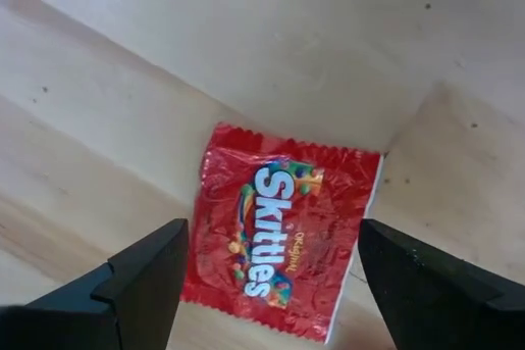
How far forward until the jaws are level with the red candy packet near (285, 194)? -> 20 mm
